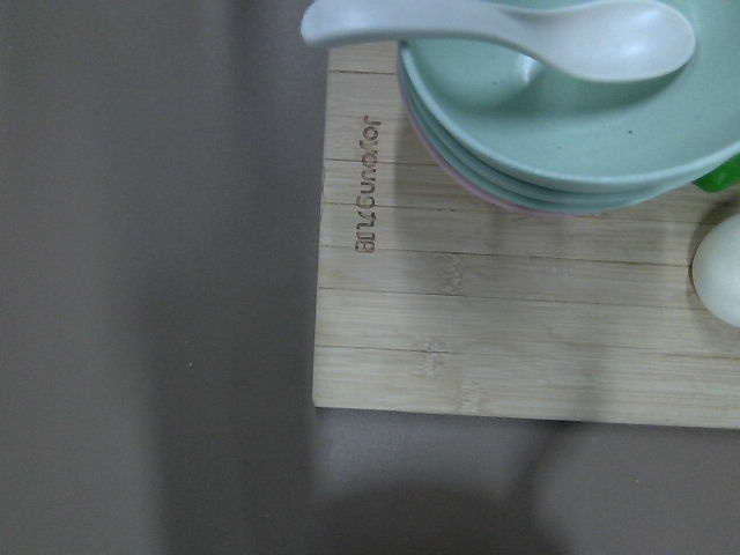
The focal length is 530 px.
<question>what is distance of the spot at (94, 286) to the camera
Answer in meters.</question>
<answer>0.296</answer>
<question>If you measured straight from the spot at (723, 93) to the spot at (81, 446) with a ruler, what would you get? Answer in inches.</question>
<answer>13.8</answer>
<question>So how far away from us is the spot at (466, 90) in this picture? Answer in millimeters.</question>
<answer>215</answer>
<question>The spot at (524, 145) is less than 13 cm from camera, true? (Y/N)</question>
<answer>N</answer>
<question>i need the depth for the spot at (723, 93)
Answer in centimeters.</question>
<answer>19.0</answer>
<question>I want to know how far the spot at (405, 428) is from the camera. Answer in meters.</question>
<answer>0.298</answer>
